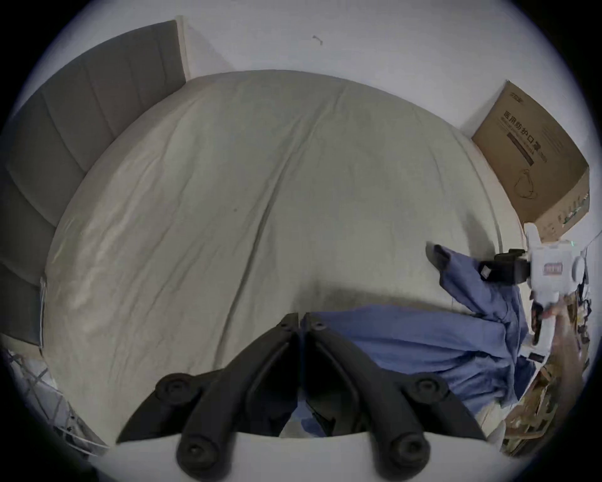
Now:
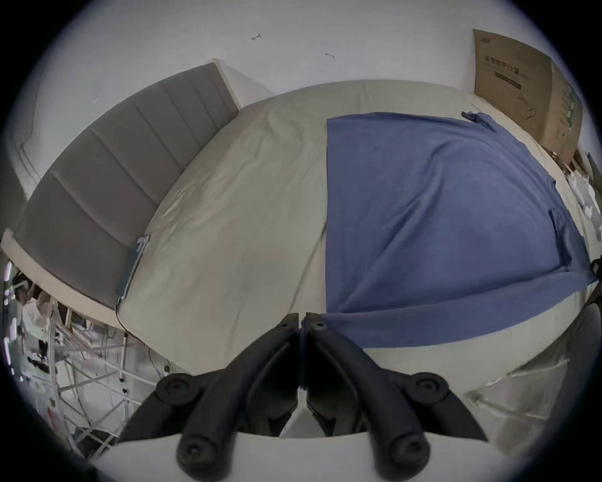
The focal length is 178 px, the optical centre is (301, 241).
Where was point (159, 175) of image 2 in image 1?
[57, 189]
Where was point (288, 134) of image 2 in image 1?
[172, 173]
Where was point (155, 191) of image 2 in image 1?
[53, 211]
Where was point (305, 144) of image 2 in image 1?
[174, 217]
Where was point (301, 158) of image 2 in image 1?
[154, 260]
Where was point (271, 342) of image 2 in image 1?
on the gripper
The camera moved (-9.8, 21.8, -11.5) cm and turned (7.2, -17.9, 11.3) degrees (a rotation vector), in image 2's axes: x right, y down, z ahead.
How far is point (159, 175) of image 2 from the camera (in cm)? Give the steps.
In image 1: (57, 189)
Lens distortion: too large to triangulate
Depth by eye ≈ 41.3 cm
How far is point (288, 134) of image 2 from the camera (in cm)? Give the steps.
In image 1: (172, 173)
Lens distortion: too large to triangulate
Depth by eye ≈ 37.7 cm
